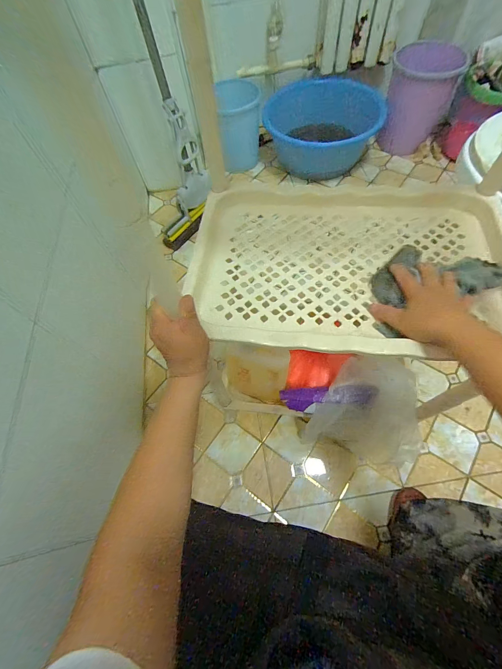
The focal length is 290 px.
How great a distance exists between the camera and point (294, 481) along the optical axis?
700 mm

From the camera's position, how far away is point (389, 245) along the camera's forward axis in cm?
44.6

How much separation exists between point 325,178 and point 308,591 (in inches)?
53.39

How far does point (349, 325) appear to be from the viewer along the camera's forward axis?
0.386 m

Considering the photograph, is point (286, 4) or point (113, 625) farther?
point (286, 4)

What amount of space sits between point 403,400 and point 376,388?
2.48 inches

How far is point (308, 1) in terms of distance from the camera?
1.003 metres

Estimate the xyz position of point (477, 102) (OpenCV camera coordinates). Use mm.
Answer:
(821, -840, 1049)

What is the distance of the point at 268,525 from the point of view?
1.415 ft

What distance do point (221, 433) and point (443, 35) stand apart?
1.673m

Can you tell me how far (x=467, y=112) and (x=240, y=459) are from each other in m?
1.454

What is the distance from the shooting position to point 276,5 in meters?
1.012

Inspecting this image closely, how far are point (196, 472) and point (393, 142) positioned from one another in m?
1.433

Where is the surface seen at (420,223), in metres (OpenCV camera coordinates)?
(0.270, -0.177, 0.463)

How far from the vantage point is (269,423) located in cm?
77.0

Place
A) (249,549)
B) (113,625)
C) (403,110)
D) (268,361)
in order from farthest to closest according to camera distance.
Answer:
1. (403,110)
2. (268,361)
3. (249,549)
4. (113,625)

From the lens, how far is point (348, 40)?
107.4cm

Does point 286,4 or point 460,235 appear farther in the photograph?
point 286,4

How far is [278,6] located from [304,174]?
531 millimetres

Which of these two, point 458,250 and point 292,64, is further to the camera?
point 292,64

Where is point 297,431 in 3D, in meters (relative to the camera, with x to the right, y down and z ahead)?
(0.119, 0.251, 0.748)

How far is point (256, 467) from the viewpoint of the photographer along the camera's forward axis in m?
0.723

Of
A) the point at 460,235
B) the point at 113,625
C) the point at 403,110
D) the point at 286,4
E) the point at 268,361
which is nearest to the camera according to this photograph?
the point at 113,625
